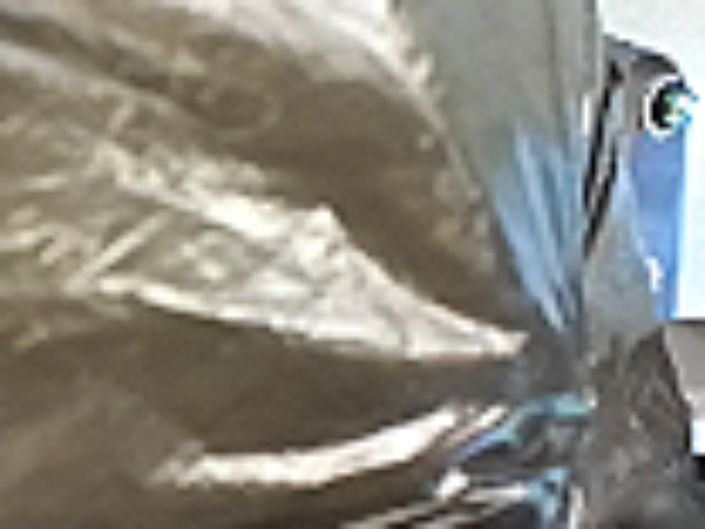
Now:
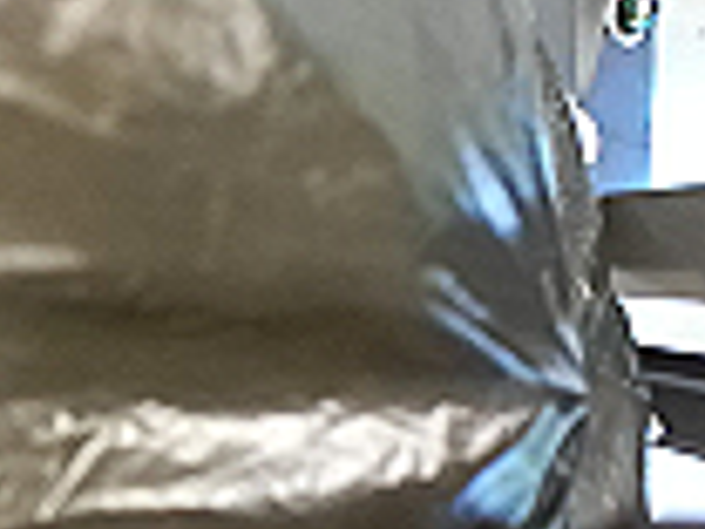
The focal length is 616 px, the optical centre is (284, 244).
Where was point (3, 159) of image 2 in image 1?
out of view
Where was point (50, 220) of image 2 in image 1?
out of view
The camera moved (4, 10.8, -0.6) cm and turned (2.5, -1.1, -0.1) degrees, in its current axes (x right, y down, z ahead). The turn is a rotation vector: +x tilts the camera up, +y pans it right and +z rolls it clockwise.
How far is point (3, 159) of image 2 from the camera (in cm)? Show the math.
Same point in image 1: out of view, so can't triangulate
Estimated depth: about 10.3 cm
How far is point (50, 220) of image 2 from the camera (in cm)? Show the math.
Same point in image 1: out of view, so can't triangulate
Estimated depth: about 10.7 cm
